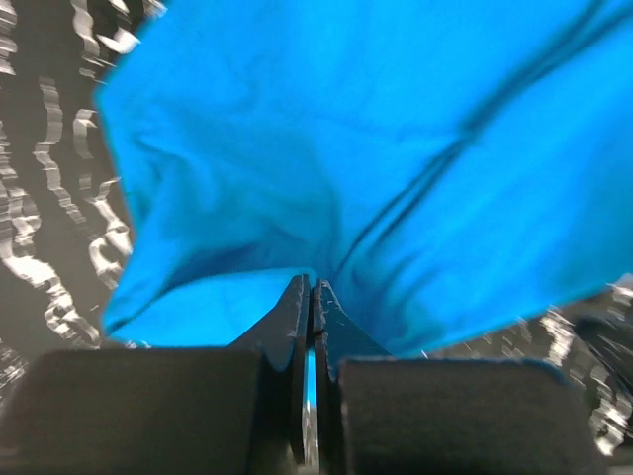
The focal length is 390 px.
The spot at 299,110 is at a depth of 0.22 m.
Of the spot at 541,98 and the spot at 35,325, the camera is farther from the spot at 35,325.
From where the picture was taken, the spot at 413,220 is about 0.24 m away.
